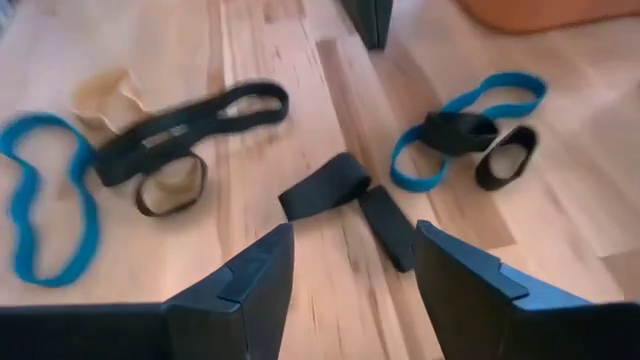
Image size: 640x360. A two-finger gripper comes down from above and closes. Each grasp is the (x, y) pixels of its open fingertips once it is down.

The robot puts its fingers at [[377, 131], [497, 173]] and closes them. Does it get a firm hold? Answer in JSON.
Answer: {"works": false, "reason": "slips"}

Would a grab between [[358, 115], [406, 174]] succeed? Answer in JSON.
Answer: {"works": false, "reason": "misses"}

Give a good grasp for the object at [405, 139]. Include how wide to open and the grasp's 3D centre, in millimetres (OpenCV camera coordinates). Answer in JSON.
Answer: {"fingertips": [[406, 119], [464, 180]], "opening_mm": 63, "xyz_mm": [78, -23, 234]}

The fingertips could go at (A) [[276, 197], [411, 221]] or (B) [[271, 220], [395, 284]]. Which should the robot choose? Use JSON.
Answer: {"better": "A", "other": "slips"}

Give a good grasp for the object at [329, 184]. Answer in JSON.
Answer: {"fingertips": [[293, 181], [417, 235]]}

